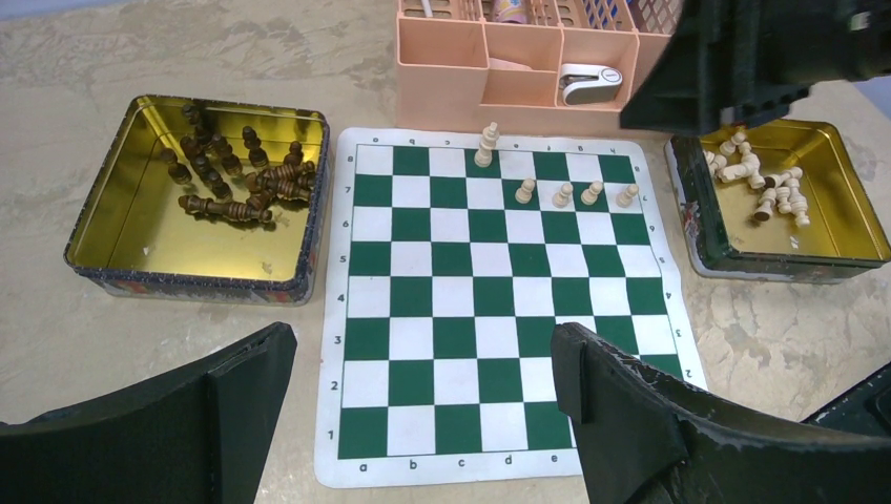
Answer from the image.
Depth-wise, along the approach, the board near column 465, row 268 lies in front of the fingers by 19.1 cm.
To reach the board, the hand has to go right.
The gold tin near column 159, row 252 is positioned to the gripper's left.
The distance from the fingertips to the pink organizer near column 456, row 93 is 34.1 cm.
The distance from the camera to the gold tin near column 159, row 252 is 38.7 cm.
